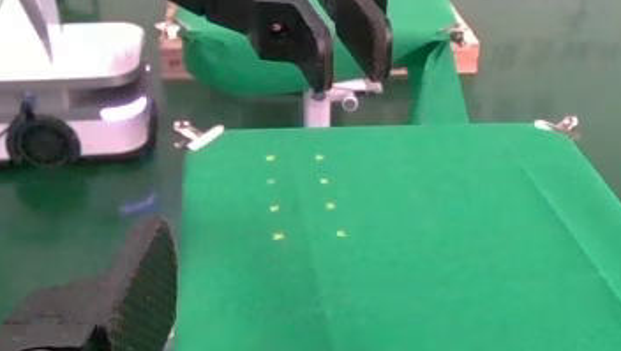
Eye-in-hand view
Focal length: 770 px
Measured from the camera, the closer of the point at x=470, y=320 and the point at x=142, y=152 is the point at x=470, y=320.
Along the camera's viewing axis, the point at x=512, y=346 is 75.9 centimeters out.
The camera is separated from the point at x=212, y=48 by 150.4 centimeters.
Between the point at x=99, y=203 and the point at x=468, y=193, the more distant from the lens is the point at x=99, y=203.
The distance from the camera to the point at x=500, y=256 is 88.4 centimeters.
